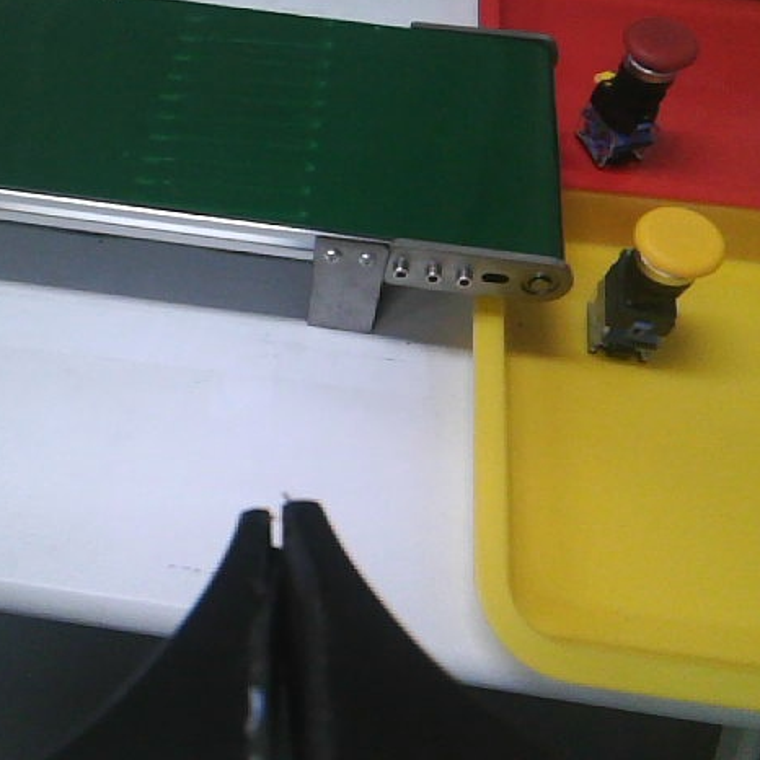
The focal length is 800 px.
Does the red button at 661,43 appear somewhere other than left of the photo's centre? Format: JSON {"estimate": "yes"}
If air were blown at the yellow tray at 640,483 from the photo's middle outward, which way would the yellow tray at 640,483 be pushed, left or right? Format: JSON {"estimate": "right"}
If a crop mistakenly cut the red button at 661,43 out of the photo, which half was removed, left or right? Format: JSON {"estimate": "right"}
